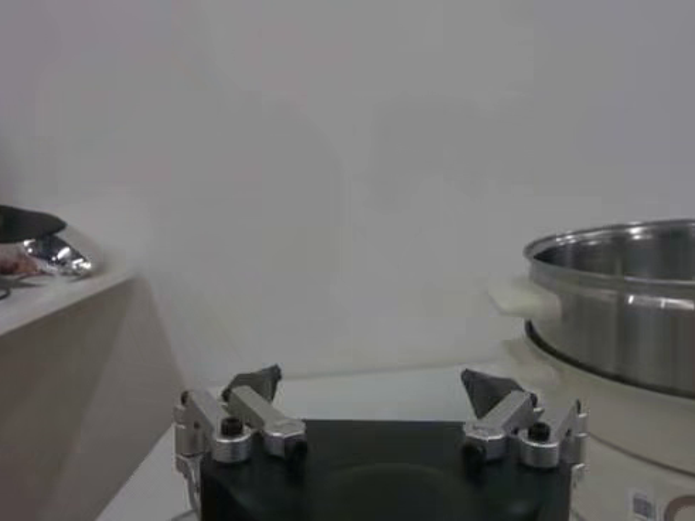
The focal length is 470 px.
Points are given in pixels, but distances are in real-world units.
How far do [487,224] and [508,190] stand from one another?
56mm

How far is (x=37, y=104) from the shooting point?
0.68 m

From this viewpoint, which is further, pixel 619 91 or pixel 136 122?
pixel 136 122

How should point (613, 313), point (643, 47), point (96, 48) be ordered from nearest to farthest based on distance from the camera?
point (613, 313) < point (643, 47) < point (96, 48)

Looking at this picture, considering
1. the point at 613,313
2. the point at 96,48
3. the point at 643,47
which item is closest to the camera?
the point at 613,313

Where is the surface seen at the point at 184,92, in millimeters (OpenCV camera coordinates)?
(-230, -237, 660)

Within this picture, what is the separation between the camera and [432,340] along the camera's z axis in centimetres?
71.1

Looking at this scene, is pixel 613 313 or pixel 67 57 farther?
pixel 67 57

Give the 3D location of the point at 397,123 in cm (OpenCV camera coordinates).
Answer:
(6.9, -19.0, 64.8)

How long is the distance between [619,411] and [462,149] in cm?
42.3

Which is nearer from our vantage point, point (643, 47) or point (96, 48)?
point (643, 47)

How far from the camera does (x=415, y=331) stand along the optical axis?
71.0 cm

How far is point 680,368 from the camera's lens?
28.2cm

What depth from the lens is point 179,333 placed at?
0.74 m

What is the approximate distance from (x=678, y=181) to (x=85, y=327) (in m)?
0.91

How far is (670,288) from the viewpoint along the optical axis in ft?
0.90

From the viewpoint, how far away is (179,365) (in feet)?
2.46

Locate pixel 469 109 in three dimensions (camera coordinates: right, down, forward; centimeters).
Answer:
(16.7, -20.7, 63.7)

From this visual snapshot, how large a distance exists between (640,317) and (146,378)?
2.335 feet

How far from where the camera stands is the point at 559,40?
0.61 metres

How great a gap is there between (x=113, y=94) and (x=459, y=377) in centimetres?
64.2

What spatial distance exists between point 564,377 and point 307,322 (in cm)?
43.1

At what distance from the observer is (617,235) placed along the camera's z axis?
48.7 centimetres
